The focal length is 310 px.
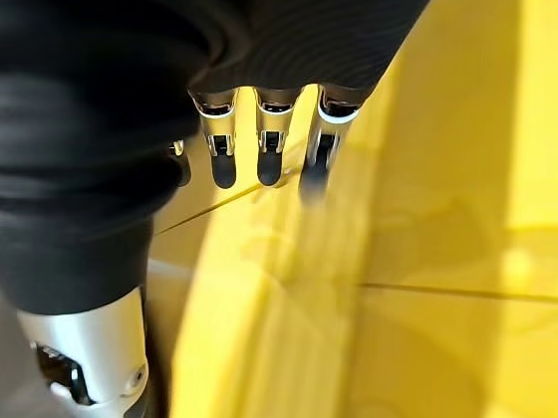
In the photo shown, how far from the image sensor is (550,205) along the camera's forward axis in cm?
13.6

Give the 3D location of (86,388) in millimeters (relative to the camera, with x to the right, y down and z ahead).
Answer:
(-65, 61, 98)

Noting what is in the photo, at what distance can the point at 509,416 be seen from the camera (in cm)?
12.2

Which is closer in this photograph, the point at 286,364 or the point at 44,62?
the point at 44,62

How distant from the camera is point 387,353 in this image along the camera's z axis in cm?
15.1

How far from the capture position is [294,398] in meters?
0.18

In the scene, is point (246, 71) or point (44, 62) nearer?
point (44, 62)

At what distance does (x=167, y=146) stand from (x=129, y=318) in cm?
5.8

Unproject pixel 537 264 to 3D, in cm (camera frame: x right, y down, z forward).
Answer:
(10.3, 2.3, 13.2)

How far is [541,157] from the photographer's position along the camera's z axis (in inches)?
5.62

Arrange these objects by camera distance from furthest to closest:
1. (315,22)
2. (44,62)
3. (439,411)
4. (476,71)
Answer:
(476,71) > (439,411) > (315,22) > (44,62)

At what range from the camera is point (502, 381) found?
127 mm

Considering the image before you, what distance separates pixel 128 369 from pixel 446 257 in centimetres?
14.4

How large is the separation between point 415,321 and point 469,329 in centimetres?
2.1

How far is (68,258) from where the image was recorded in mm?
60

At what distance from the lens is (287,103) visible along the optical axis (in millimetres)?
140

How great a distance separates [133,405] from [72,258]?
3.83 inches

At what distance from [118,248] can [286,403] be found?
0.528ft

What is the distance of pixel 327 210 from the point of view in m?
0.20

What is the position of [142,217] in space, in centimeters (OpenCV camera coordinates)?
(-2.8, 0.2, 6.2)

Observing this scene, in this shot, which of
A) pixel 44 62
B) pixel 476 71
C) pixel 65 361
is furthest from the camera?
pixel 476 71

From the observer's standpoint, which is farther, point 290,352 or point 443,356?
point 290,352
